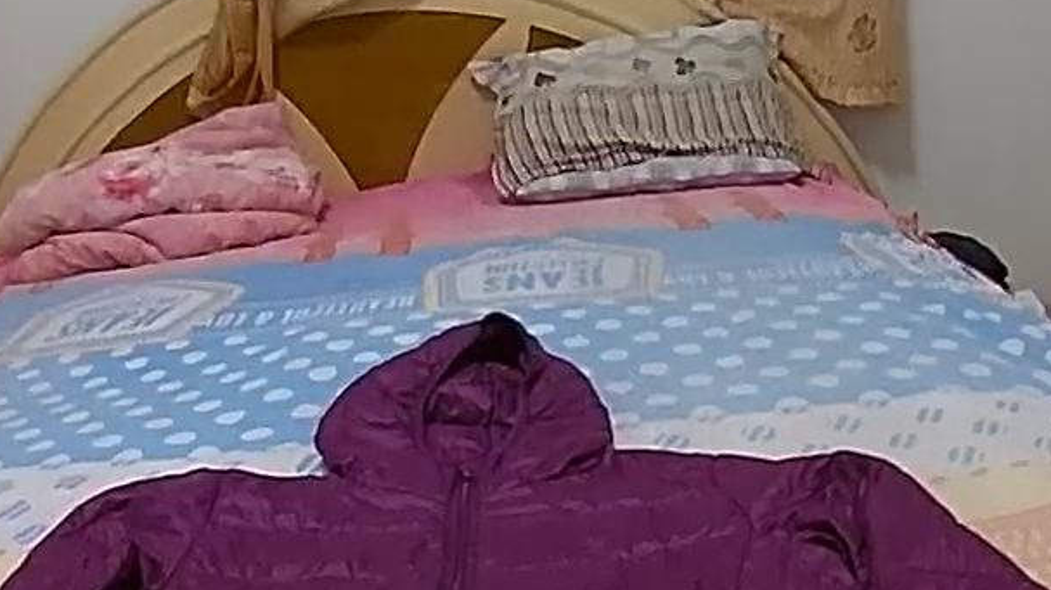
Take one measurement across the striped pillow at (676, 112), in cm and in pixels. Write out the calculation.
Physical span ≈ 53.9 cm
Opposite edges: (496, 139), (782, 97)
Span in the image = √((782 - 496)² + (139 - 97)²) = 289 px
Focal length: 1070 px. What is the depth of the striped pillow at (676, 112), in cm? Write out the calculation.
Depth = focal length · physical span / span in the image = 1070 · 53.9 / 289 = 199.6 cm
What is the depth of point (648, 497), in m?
0.706
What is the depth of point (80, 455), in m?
0.879
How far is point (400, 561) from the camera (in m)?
0.649
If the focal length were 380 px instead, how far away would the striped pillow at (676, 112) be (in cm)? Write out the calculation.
Depth = focal length · physical span / span in the image = 380 · 53.9 / 289 = 70.9 cm
